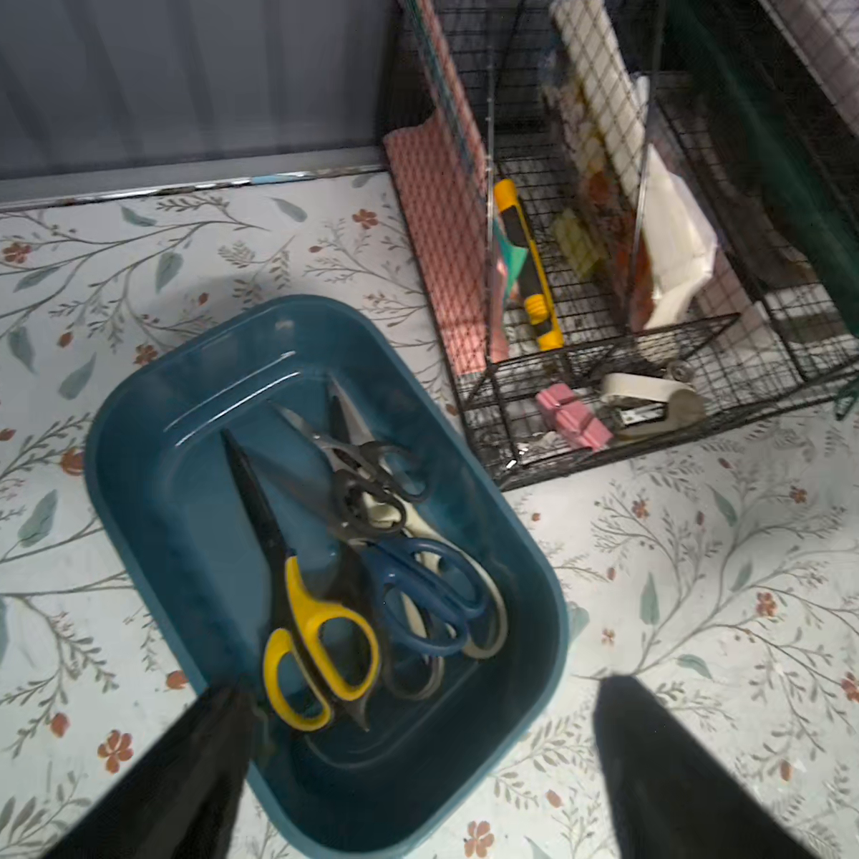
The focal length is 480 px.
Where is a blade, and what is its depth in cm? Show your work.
Location: (248, 487)
Edge pixels: (225, 430), (283, 569)
Span in the image = √((283 − 225)² + (569 − 430)²) = 151 px
True span ≈ 9.1 cm
Depth = focal length × true span / span in the image = 480 × 9.1 / 151 = 28.9 cm
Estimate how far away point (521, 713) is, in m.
0.230
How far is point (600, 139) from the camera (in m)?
0.292
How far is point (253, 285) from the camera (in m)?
0.347
